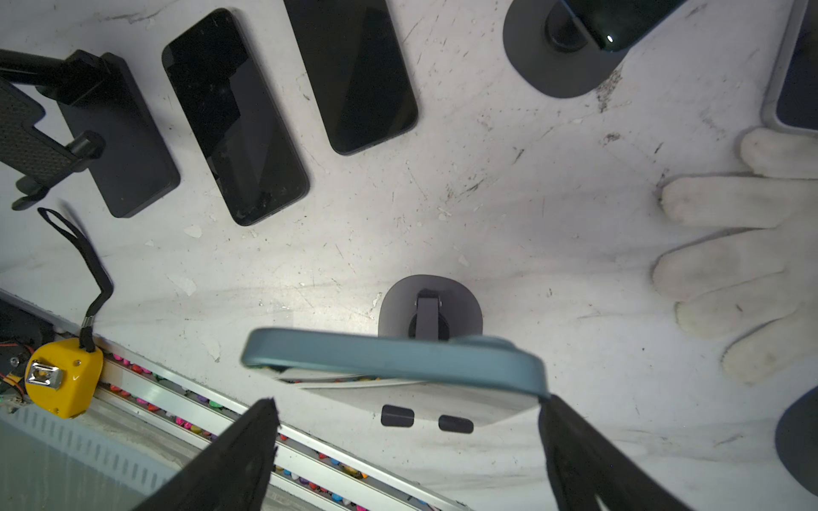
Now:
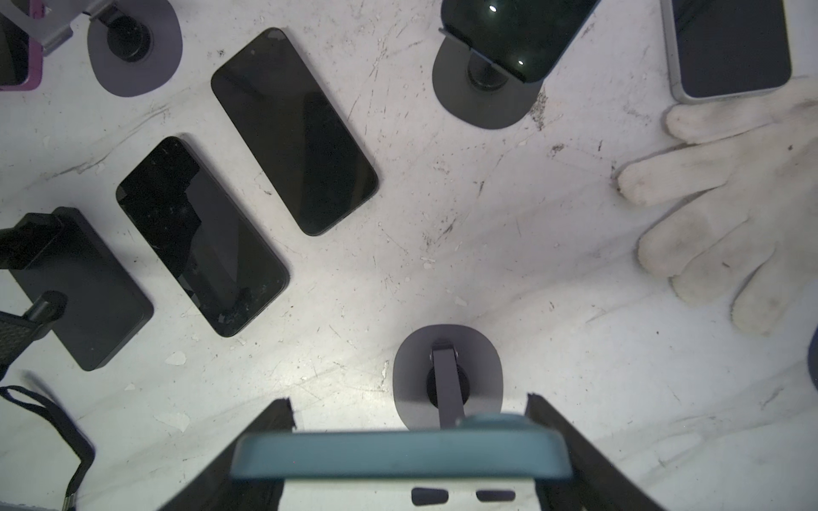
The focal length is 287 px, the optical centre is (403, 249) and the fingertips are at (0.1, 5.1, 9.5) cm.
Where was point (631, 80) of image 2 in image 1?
[721, 84]
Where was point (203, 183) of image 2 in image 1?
[246, 70]
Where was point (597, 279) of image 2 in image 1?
[604, 282]
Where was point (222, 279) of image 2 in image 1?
[246, 171]
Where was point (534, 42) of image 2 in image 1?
[629, 4]
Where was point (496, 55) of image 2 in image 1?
[582, 8]
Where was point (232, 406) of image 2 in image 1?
[234, 288]
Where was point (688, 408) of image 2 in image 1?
[645, 423]
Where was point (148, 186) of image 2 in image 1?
[193, 56]
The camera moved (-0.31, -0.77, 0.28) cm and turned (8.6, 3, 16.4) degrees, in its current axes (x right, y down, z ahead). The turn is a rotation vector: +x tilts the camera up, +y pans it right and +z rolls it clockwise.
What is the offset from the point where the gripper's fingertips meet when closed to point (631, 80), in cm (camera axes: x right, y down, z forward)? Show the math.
Same point in image 1: (721, 84)
Lens distortion: small, but non-square pixels can throw off triangulation
Estimated depth ≈ 21.6 cm
Right of the camera ≈ 17.2 cm
Down from the camera ≈ -11.9 cm
Offset = (right, down, depth) − fingertips = (17.2, -11.9, 21.6) − (0.1, 5.1, 9.5) = (17.1, -17.0, 12.1) cm
Is that point where the fingertips would close? no
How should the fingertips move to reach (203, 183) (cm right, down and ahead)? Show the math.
Same point in image 1: (246, 70)
Lens distortion: small, but non-square pixels can throw off triangulation
Estimated depth ≈ 22.7 cm
Right of the camera ≈ -15.9 cm
Down from the camera ≈ -4.9 cm
Offset = (right, down, depth) − fingertips = (-15.9, -4.9, 22.7) − (0.1, 5.1, 9.5) = (-16.0, -10.0, 13.2) cm
Is that point where the fingertips would close? no
